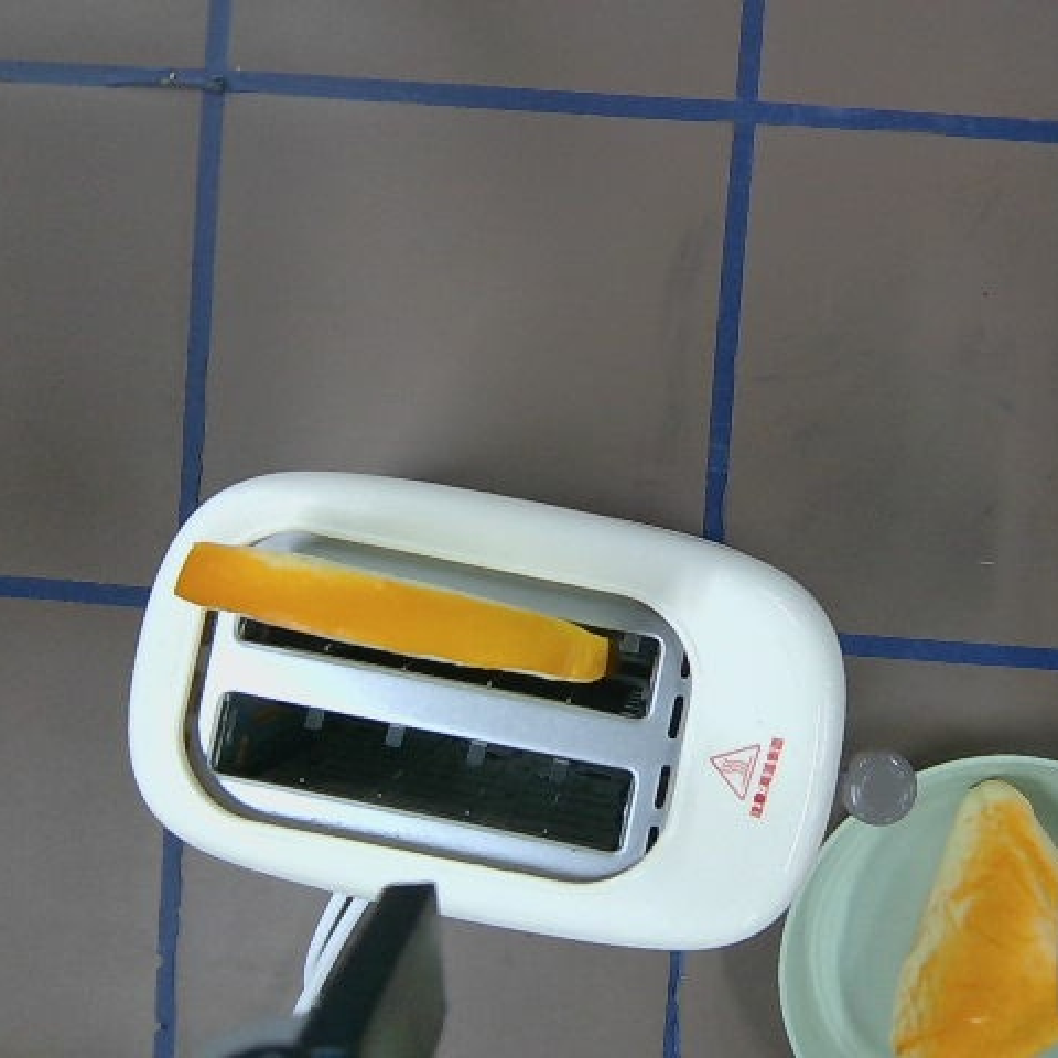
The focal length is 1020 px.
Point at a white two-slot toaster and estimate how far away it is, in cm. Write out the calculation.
Location: (642, 805)
Edge pixels: (139, 638), (833, 777)
Size in pixels = √((833 − 139)² + (777 − 638)²) = 708 px
True size ≈ 21.7 cm
Distance from the camera = focal length × true size ÷ size in pixels = 1020 × 21.7 ÷ 708 = 31.3 cm
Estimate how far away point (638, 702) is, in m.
0.32
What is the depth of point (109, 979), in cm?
48.7
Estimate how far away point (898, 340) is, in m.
0.47
